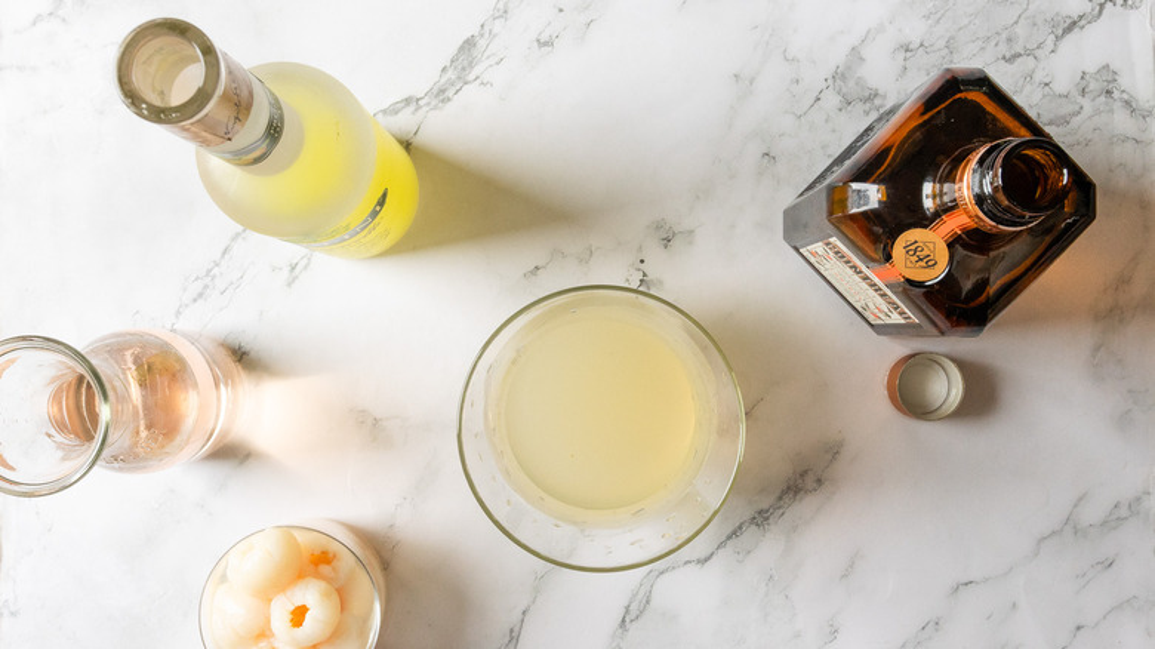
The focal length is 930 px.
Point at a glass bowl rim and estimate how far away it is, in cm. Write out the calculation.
Location: (730, 383)
Endpoints: (467, 374), (736, 474)
Span in the image = sqrt((736 - 467)**2 + (474 - 374)**2) = 287 px
Physical span ~ 10.3 cm
Distance from the camera = focal length * physical span / span in the image = 930 * 10.3 / 287 = 33.4 cm
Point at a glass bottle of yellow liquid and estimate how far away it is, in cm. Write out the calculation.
Location: (274, 142)
Endpoints: (123, 42), (407, 228)
Span in the image = sqrt((407 - 123)**2 + (228 - 42)**2) = 339 px
Physical span ~ 10.7 cm
Distance from the camera = focal length * physical span / span in the image = 930 * 10.7 / 339 = 29.4 cm
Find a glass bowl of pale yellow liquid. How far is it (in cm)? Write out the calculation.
Location: (600, 428)
Endpoints: (464, 390), (736, 464)
Span in the image = sqrt((736 - 464)**2 + (464 - 390)**2) = 282 px
Physical span ~ 10.4 cm
Distance from the camera = focal length * physical span / span in the image = 930 * 10.4 / 282 = 34.3 cm
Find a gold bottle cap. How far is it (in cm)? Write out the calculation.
Location: (926, 385)
Endpoints: (887, 381), (964, 390)
Span in the image = sqrt((964 - 887)**2 + (390 - 381)**2) = 78 px
Physical span ~ 3.1 cm
Distance from the camera = focal length * physical span / span in the image = 930 * 3.1 / 78 = 37.0 cm
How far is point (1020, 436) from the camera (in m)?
0.373
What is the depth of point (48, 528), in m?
0.383
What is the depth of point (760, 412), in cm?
37.3
